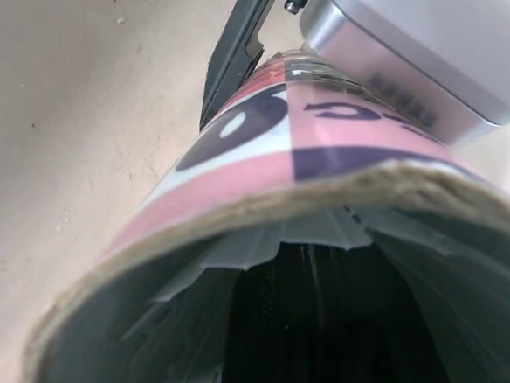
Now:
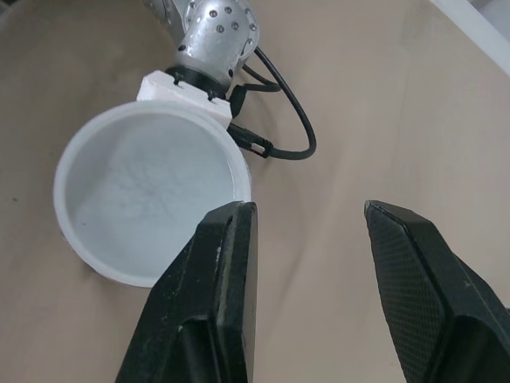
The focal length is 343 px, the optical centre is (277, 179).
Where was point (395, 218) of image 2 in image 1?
on the gripper
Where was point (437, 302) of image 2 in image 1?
on the gripper
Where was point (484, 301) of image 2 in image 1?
on the gripper
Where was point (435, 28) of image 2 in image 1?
out of view
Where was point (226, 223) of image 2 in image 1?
on the gripper
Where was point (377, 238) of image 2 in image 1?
on the gripper
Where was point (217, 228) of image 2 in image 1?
on the gripper
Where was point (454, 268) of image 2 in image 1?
on the gripper
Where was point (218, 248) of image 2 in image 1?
on the gripper
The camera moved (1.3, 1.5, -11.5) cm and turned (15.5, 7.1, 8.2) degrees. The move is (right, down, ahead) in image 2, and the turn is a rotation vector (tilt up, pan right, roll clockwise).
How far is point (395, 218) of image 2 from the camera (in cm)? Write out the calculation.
Match in image 1: it moves with the camera, so can't triangulate
Estimated depth: about 8.0 cm
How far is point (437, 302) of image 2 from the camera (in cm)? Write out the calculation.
Match in image 1: it moves with the camera, so can't triangulate
Estimated depth: about 6.1 cm
